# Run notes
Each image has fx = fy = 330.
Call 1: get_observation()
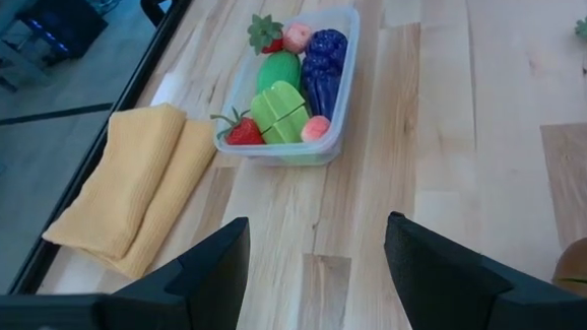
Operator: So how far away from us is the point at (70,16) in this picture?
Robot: Roughly 2842 mm
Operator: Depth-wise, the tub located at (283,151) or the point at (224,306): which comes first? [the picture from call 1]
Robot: The point at (224,306)
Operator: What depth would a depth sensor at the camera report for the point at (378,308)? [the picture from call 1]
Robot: Roughly 228 mm
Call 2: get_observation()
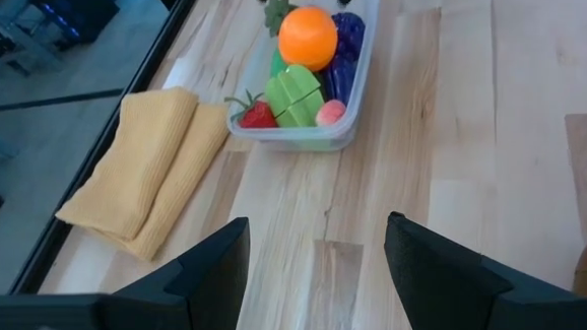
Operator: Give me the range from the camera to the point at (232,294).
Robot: Roughly 83 mm
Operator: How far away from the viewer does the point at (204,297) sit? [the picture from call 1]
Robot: Roughly 64 mm
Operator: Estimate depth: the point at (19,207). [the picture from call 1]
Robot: Roughly 2019 mm
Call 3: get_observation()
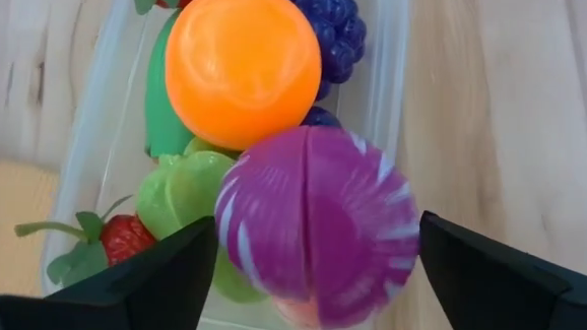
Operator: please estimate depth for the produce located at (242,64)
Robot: Roughly 92 mm
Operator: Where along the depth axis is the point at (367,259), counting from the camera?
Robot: Roughly 76 mm
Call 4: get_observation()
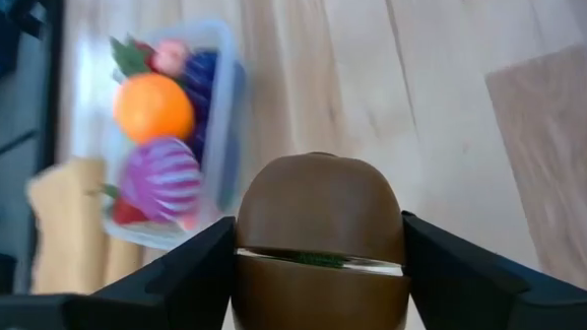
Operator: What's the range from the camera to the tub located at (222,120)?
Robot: Roughly 226 mm
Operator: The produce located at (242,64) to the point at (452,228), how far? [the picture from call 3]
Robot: Roughly 75 mm
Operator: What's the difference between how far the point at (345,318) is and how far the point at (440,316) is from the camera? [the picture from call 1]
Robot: Roughly 158 mm
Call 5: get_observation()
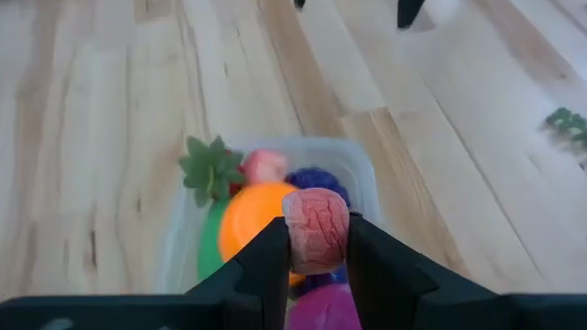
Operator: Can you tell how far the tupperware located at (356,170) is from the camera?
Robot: Roughly 207 mm
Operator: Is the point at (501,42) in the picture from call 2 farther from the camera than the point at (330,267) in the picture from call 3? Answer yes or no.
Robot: Yes
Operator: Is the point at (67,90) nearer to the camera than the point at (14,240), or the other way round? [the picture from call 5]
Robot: The point at (14,240)
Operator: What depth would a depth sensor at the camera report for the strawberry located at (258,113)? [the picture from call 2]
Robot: Roughly 287 mm
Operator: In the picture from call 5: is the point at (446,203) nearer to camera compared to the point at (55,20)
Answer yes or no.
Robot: Yes
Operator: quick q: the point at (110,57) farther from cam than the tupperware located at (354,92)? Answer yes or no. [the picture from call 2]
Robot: Yes
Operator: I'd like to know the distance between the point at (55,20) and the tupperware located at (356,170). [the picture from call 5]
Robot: Roughly 394 mm
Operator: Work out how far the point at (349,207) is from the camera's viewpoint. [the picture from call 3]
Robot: Roughly 77 mm
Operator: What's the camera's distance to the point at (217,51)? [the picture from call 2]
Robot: Roughly 470 mm
